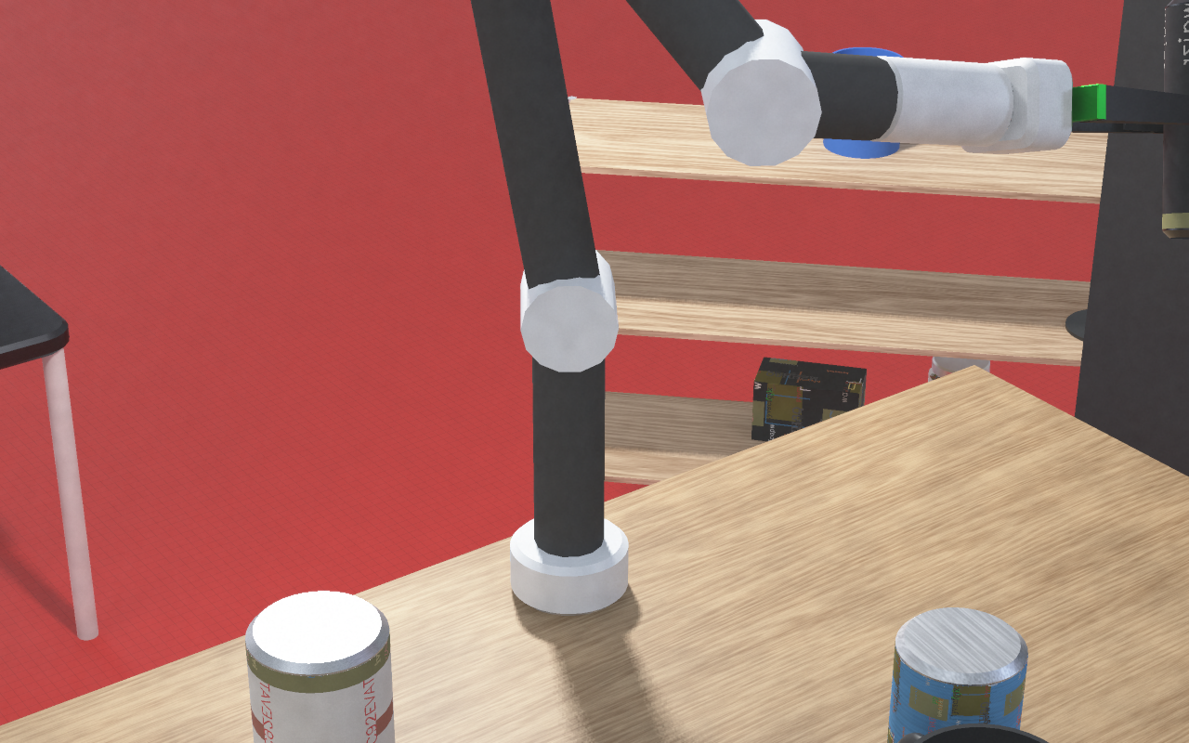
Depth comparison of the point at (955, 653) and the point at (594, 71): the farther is the point at (594, 71).
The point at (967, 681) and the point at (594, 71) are 3.957 m apart.
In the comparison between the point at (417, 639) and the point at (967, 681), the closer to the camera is the point at (967, 681).
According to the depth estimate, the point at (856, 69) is 1.083 m from the camera.
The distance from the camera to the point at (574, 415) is 1.274 m.
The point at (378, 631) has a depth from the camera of 1.115 m.
